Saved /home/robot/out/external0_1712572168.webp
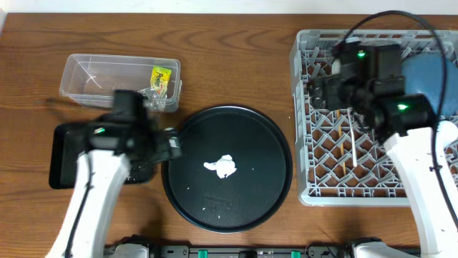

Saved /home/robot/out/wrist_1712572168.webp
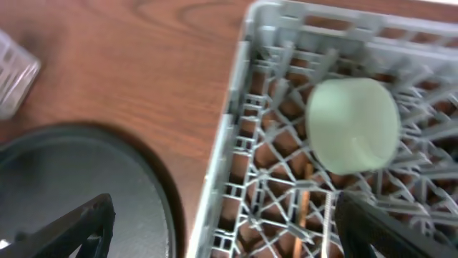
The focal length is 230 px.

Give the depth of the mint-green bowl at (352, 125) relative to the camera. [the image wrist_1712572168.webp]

~22.9 cm

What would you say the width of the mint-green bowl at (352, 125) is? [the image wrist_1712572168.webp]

~10.8 cm

